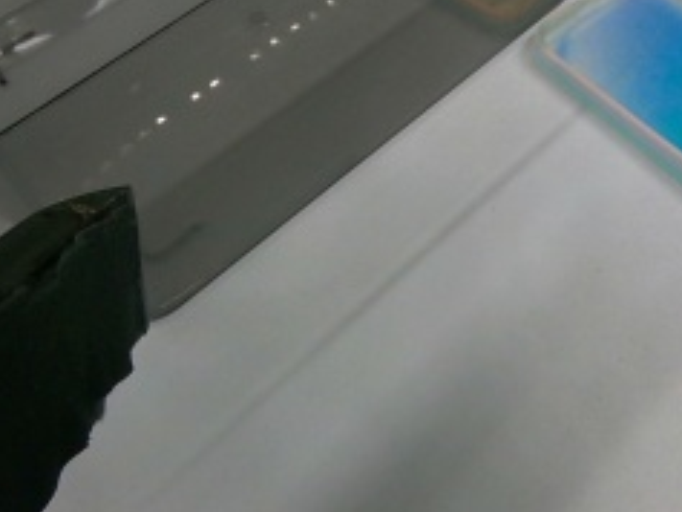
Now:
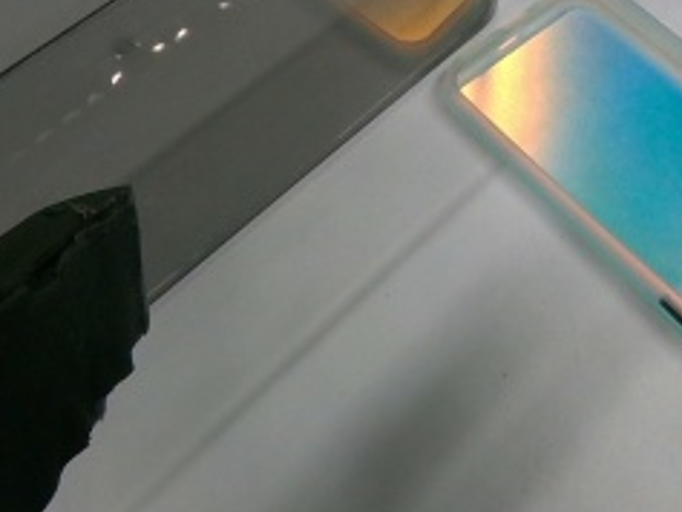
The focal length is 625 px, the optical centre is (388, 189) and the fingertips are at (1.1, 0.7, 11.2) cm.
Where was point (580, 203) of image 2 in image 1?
[657, 133]
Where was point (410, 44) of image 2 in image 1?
[498, 17]
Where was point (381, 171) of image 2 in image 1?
[480, 114]
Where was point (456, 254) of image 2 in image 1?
[546, 181]
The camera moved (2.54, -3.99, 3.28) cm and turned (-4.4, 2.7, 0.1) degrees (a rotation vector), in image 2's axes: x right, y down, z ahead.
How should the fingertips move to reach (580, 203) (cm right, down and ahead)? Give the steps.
Same point in image 1: (657, 133)
Lens distortion: small
With the camera's turn undone = (657, 133) rotated by (4.4, -2.7, -0.1) degrees = (625, 85)
Parallax in y = 85 - 203 = -118 px
Pixels from centre = 85 - 189 = -104 px
Depth = (focal length · move down - pixels from centre · move ahead) / parallax = (625 · (-3.99) - (-104) · 3.28) / (-118) = (-2493.75 - (-341.12)) / (-118) = -2152.63 / (-118) = 18.2 cm
Right of the camera = (x - centre x) · depth / focal length = (580 - 388) · 18.2 / 625 = 5.6 cm
Down from the camera = (y - centre y) · depth / focal length = (203 - 189) · 18.2 / 625 = 0.4 cm
Offset = (right, down, depth) - fingertips = (5.6, 0.4, 18.2) - (1.1, 0.7, 11.2) = (4.5, -0.3, 7.0) cm
Between the fingers? no
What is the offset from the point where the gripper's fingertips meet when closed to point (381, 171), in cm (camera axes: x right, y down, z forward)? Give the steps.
Same point in image 1: (480, 114)
Lens distortion: small
With the camera's turn undone = (480, 114) rotated by (4.4, -2.7, -0.1) degrees = (451, 65)
Parallax in y = 65 - 171 = -106 px
Pixels from centre = 65 - 189 = -124 px
Depth = (focal length · move down - pixels from centre · move ahead) / parallax = (625 · (-3.99) - (-124) · 3.28) / (-106) = (-2493.75 - (-406.72)) / (-106) = -2087.03 / (-106) = 19.7 cm
Right of the camera = (x - centre x) · depth / focal length = (381 - 388) · 19.7 / 625 = -0.2 cm
Down from the camera = (y - centre y) · depth / focal length = (171 - 189) · 19.7 / 625 = -0.6 cm
Offset = (right, down, depth) - fingertips = (-0.2, -0.6, 19.7) - (1.1, 0.7, 11.2) = (-1.3, -1.3, 8.5) cm
Between the fingers? no
